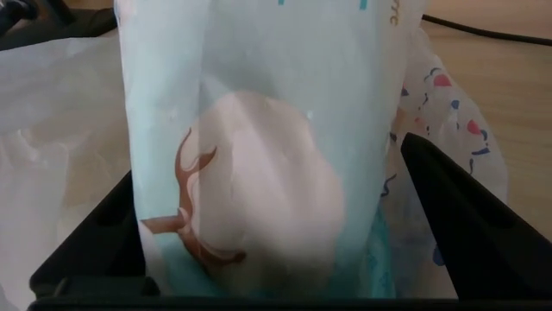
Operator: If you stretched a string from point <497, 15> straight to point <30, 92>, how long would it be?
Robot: approximately 46 centimetres
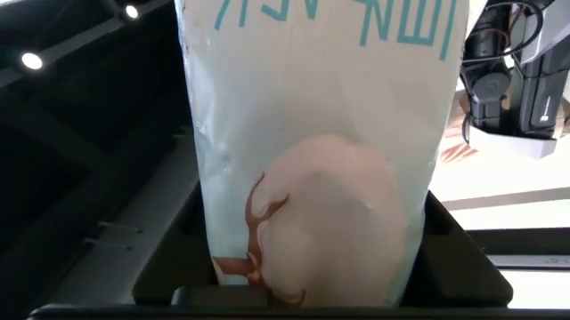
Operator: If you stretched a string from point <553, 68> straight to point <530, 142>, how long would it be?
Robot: approximately 14 centimetres
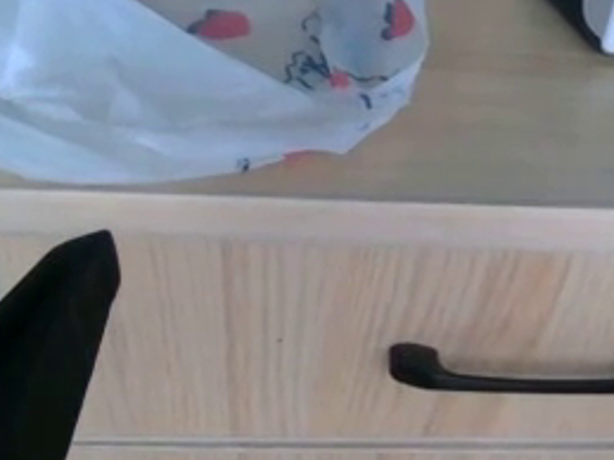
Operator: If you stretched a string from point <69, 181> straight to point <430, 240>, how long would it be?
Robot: approximately 12 centimetres
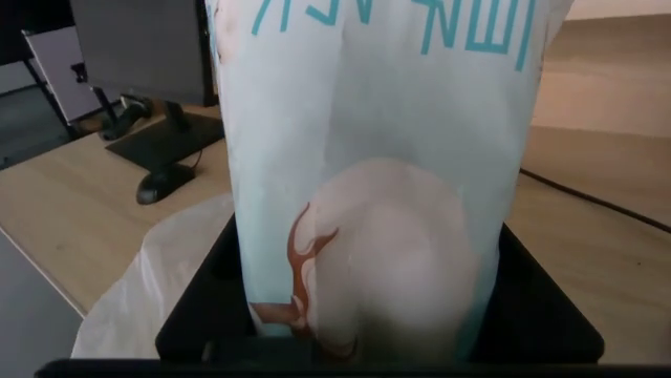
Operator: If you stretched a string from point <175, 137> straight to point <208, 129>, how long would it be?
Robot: approximately 5 centimetres
